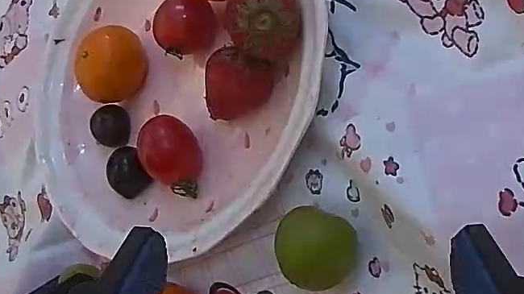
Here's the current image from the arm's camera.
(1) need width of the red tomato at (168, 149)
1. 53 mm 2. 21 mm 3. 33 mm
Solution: 3.
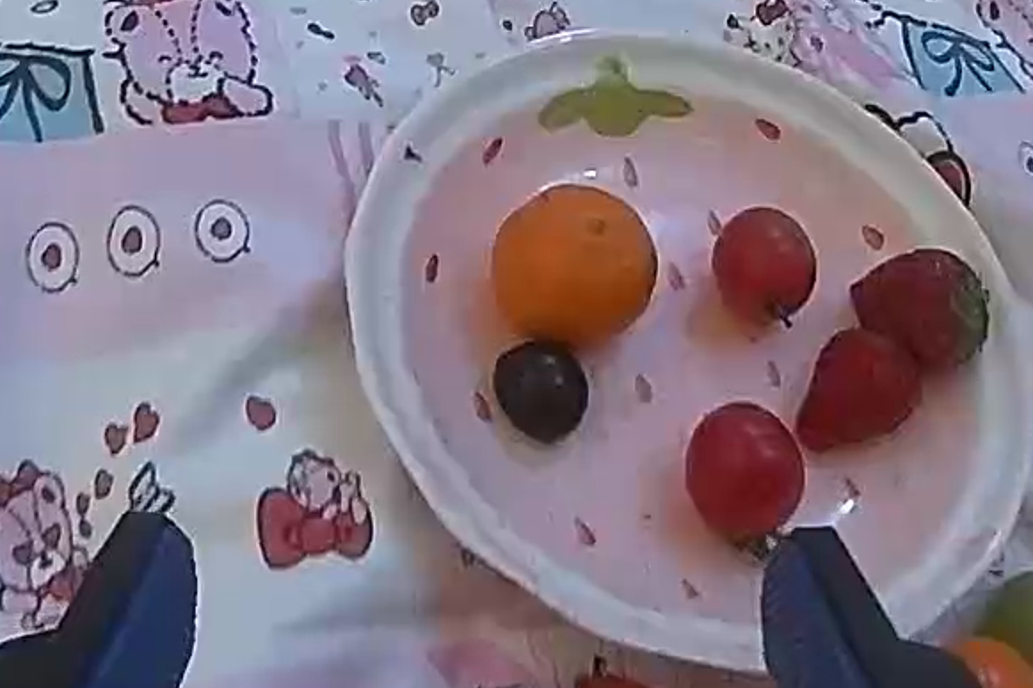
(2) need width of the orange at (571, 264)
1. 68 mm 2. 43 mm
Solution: 2.
